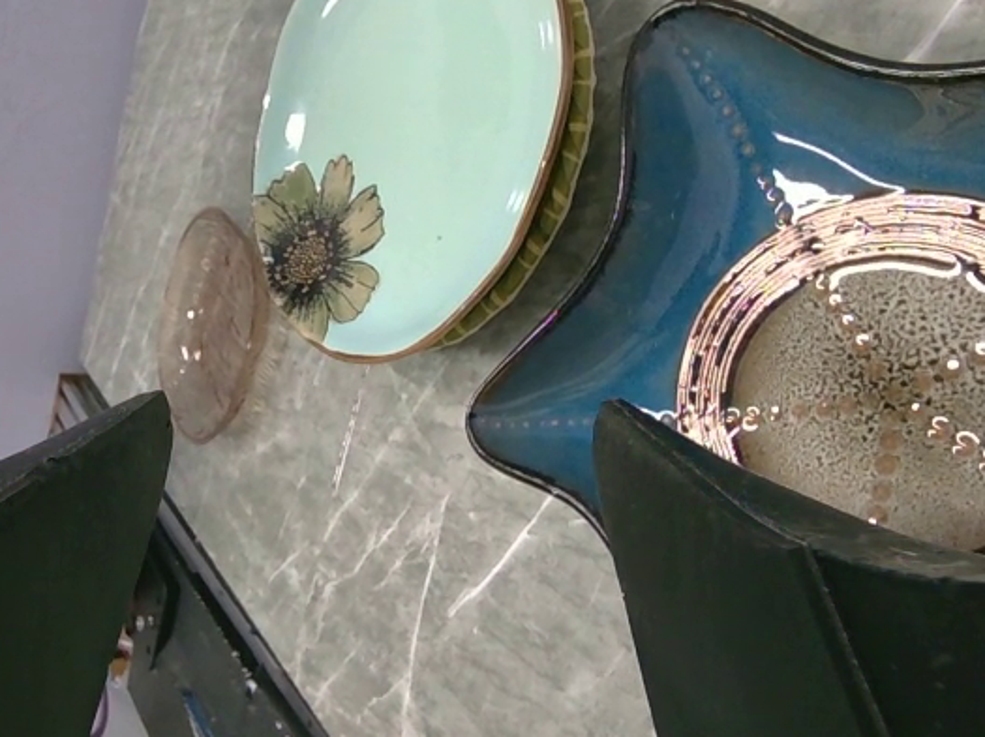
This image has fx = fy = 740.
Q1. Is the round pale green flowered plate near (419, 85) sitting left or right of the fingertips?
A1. right

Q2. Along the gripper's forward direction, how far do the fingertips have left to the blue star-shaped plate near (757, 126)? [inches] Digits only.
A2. 3.3

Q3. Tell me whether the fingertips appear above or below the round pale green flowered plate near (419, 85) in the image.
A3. below

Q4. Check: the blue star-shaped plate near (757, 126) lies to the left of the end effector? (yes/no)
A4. no

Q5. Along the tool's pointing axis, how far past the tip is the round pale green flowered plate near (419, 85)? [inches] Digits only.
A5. 7.7

